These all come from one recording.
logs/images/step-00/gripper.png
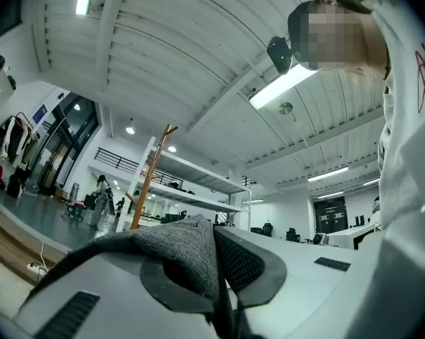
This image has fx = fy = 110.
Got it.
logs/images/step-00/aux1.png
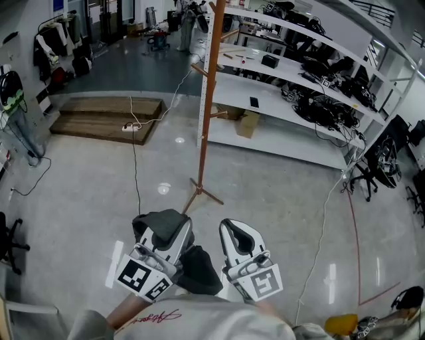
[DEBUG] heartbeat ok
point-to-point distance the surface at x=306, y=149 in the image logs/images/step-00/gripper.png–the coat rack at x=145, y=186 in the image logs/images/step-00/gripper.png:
2.9 m
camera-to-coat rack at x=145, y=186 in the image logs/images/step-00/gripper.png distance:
0.6 m
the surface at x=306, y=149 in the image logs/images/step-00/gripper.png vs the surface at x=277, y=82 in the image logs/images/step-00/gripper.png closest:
The surface at x=277, y=82 in the image logs/images/step-00/gripper.png
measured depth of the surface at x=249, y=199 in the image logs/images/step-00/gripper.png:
2.2 m
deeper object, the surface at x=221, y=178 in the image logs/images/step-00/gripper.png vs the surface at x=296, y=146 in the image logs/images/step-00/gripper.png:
The surface at x=296, y=146 in the image logs/images/step-00/gripper.png
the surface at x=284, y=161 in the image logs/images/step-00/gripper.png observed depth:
3.0 m
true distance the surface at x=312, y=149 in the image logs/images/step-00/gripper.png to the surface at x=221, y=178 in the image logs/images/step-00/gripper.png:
2.4 m
